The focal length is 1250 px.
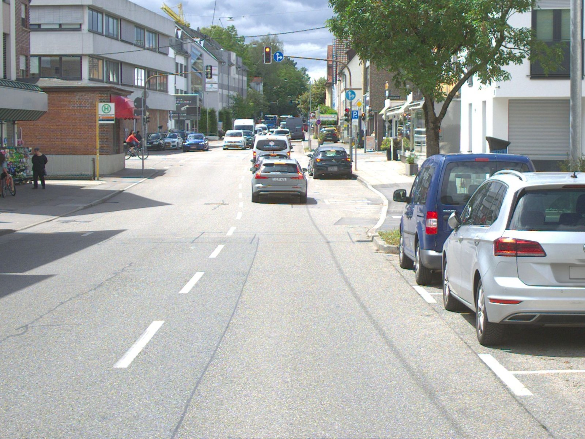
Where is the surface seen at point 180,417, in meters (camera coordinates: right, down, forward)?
(-0.74, 1.29, 8.24)

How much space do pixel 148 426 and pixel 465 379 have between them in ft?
10.2

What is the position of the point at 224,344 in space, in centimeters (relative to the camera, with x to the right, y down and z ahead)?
(-63, 114, 1159)

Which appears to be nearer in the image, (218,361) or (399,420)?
(399,420)

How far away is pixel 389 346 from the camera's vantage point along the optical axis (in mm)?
11409

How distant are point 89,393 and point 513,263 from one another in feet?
13.0

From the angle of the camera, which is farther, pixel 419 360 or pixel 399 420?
pixel 419 360

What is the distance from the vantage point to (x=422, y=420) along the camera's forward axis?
814cm

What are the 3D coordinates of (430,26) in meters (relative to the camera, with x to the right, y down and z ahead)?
(2.57, -3.58, 23.32)

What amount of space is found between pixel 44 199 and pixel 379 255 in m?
21.9

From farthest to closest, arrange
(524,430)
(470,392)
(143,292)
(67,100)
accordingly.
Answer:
(67,100) → (143,292) → (470,392) → (524,430)

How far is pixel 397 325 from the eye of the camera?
13112 mm

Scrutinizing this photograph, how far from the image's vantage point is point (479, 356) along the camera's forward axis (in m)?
11.0

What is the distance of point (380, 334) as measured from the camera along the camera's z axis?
1236 centimetres

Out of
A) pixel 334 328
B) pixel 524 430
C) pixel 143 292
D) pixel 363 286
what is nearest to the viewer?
pixel 524 430

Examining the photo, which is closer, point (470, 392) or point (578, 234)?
point (470, 392)

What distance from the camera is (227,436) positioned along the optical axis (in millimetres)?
7584

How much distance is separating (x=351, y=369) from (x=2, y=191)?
1369 inches

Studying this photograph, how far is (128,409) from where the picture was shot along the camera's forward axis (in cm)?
837

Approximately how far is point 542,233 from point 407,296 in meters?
5.00

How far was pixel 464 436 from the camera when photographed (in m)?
7.73

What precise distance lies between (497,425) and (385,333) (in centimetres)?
447

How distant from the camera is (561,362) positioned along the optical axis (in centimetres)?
1056
